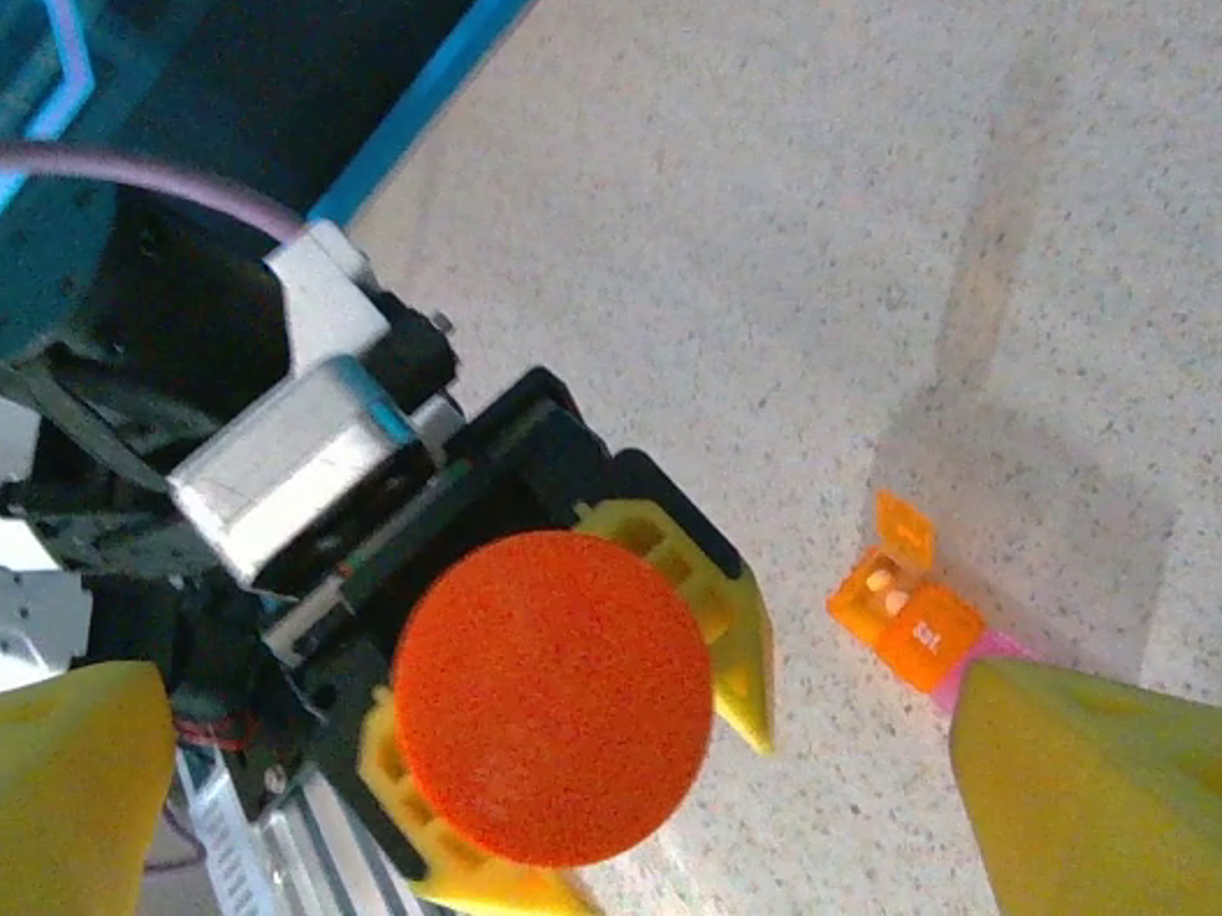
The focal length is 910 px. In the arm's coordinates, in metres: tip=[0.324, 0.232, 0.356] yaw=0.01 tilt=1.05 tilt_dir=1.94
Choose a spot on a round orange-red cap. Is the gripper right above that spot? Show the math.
Round orange-red cap: pixel (550, 666)
Spot straight below the gripper: (1026, 805)
Error right in the image ≈ -0.025 m
Error up in the image ≈ 0.012 m
Image right, in the arm's axes = (cos(yaw), sin(yaw)) = (cos(0.01), sin(0.01)) = (1.000, 0.010)
Image up, in the arm's axes = (-sin(yaw), cos(yaw)) = (-0.010, 1.000)
Move = error right × image right + error up × image up = -0.025 × (1.000, 0.010) + 0.012 × (-0.010, 1.000) = (-0.025, 0.012) m
Target = tip + move = (0.324, 0.232) + (-0.025, 0.012) = (0.299, 0.244) m
Distance to move = √((-0.025)² + 0.012²) = 0.028 m
Lined up (within 0.02 m)? 0.028 ≥ 0.02, so no
